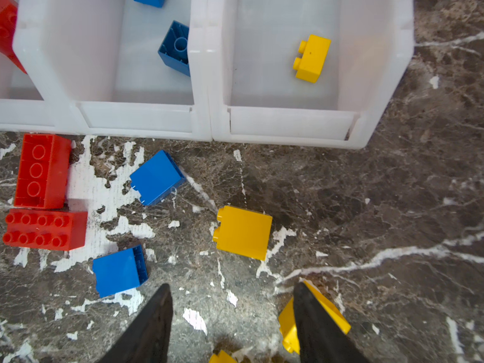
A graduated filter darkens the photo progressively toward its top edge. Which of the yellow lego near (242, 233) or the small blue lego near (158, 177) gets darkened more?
The small blue lego.
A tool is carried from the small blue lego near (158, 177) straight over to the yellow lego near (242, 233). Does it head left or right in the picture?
Right.
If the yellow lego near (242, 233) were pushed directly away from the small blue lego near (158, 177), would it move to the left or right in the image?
Right.
